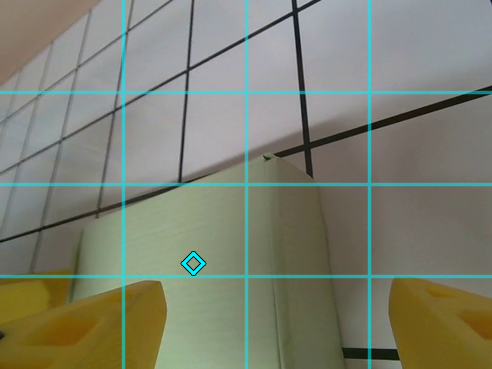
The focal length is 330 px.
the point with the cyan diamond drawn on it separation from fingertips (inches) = 2.6
